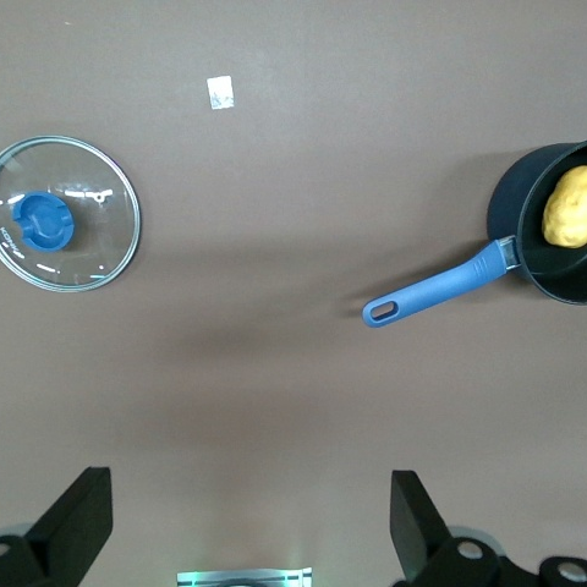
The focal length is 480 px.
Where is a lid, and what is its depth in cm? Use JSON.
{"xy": [58, 204], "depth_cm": 47.0}
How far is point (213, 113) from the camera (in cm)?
49.8
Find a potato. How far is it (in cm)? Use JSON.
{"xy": [577, 208], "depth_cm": 50.2}
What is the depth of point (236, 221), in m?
0.535
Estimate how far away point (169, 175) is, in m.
0.516
